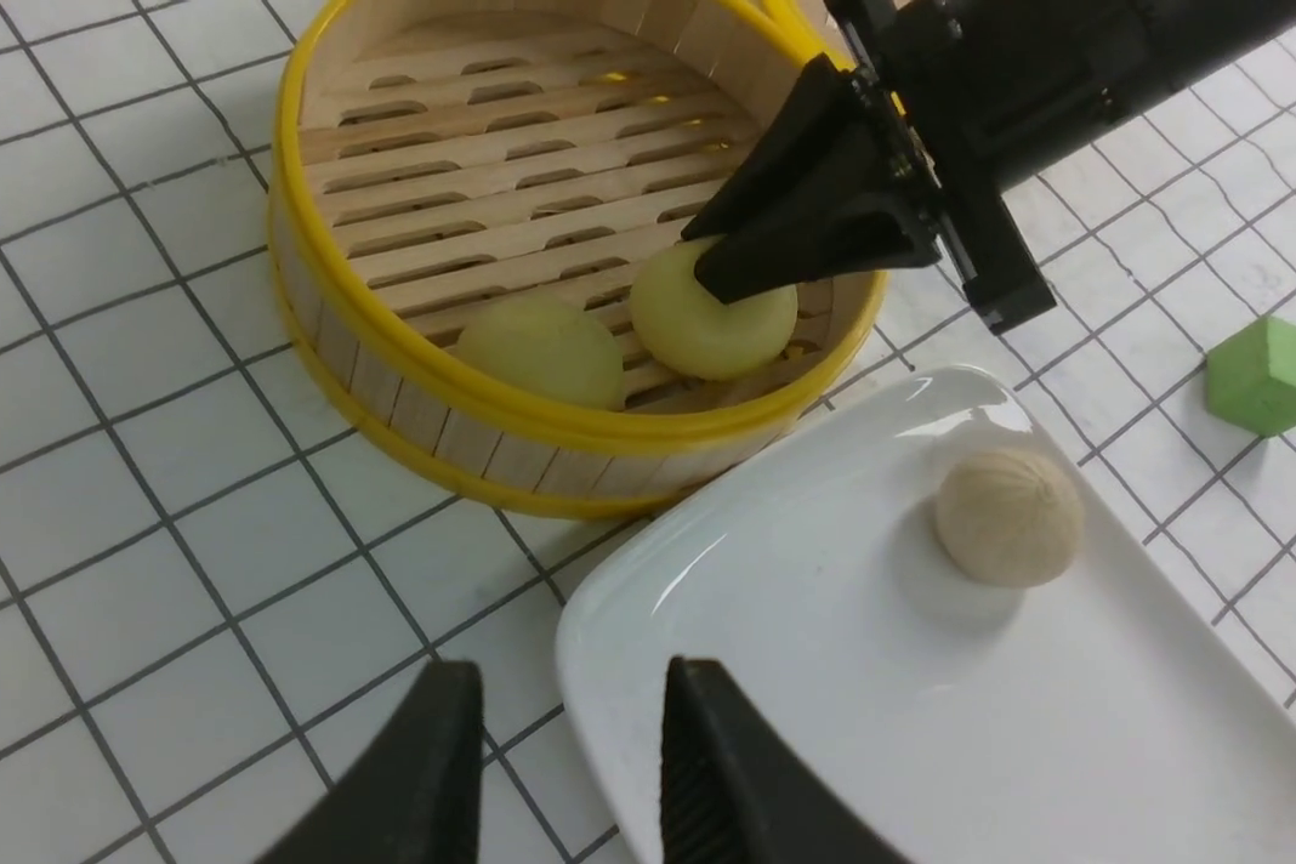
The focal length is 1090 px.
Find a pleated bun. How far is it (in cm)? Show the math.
Location: (1009, 519)
Edges: (1007, 445), (1007, 587)
Size in the image = 587 - 445 = 142 px
Physical size ≈ 5.2 cm
Distance from the camera = focal length * physical size / size in the image = 1090 * 5.2 / 142 = 39.9 cm
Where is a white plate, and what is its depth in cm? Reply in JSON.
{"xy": [840, 729], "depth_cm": 36.8}
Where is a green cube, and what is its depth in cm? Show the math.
Location: (1256, 374)
Edges: (1252, 322), (1252, 432)
Size in the image = 432 - 322 = 110 px
Physical size ≈ 4.8 cm
Distance from the camera = focal length * physical size / size in the image = 1090 * 4.8 / 110 = 47.6 cm
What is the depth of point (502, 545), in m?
0.374
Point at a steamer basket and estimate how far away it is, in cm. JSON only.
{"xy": [526, 418], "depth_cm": 32.6}
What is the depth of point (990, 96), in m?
0.285
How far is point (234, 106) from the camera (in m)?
0.429
